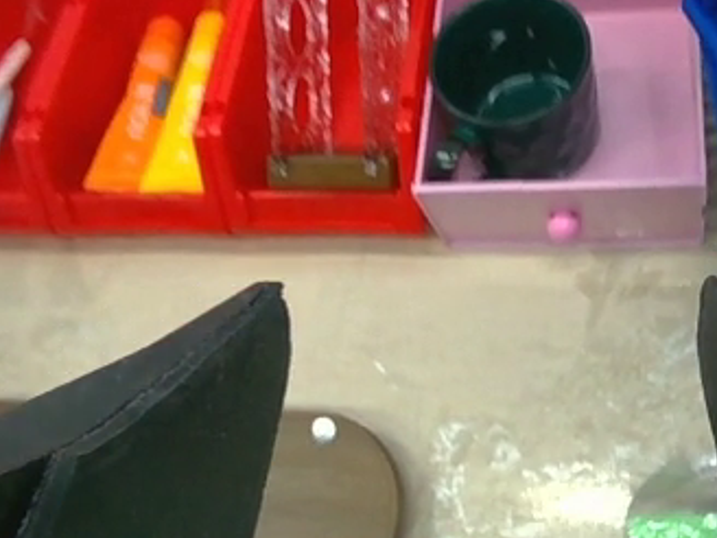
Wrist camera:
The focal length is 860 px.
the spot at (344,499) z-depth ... 44.9 cm
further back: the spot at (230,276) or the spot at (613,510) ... the spot at (230,276)
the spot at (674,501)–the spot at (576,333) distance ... 12.2 cm
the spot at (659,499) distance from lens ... 36.8 cm
